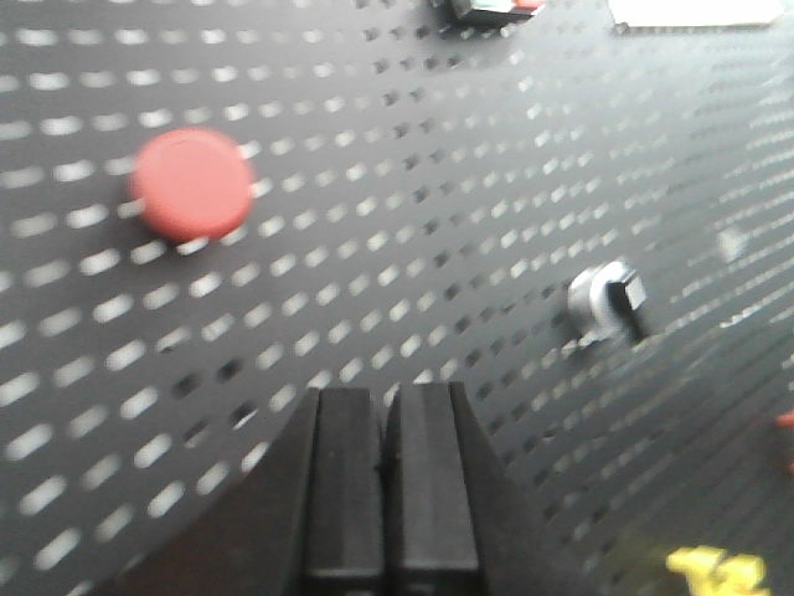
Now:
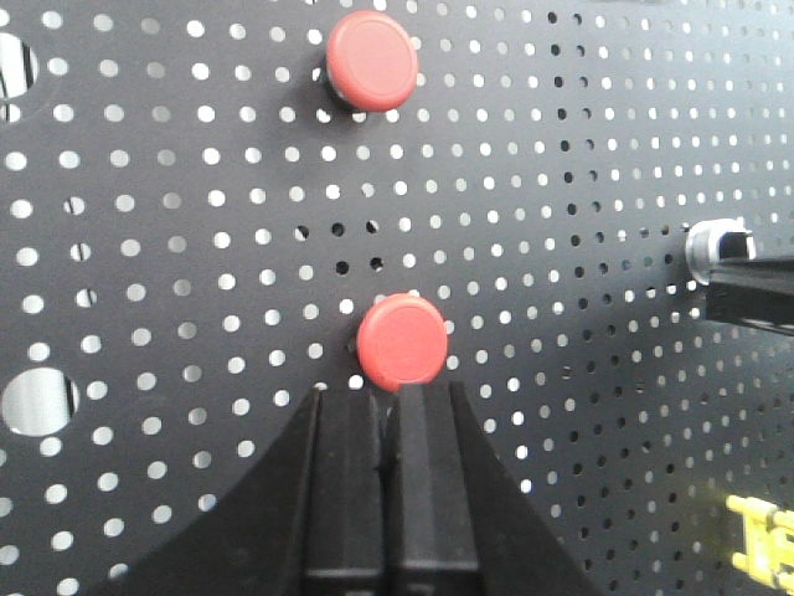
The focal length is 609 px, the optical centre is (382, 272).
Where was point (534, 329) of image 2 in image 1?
hidden
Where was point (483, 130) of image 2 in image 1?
[339, 231]
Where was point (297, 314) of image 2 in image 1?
[149, 507]
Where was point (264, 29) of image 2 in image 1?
[50, 170]
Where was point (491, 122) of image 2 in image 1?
[347, 220]
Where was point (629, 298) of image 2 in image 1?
[527, 374]
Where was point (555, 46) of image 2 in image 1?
[397, 128]
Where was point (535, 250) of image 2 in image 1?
[421, 347]
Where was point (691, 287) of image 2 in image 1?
[585, 343]
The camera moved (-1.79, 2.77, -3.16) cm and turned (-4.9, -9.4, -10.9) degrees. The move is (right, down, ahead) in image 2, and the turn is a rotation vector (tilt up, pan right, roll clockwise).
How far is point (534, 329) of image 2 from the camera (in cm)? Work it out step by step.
Match in image 1: hidden, so can't triangulate
Depth by eye ≈ 29.4 cm
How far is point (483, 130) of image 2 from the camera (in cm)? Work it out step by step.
Match in image 1: (339, 231)
Lens distortion: small
Without the rotation = (339, 231) rotated by (4.9, 9.4, 10.9) degrees = (452, 180)
Shift in y = 180 - 130 = 50 px
Pixels from centre = 180 - 272 = -92 px
Depth = (focal length · move down - pixels from centre · move ahead) / shift = (609 · 2.77 - (-92) · (-3.16)) / 50 = (1686.93 - 290.72) / 50 = 1396.21 / 50 = 27.9 cm
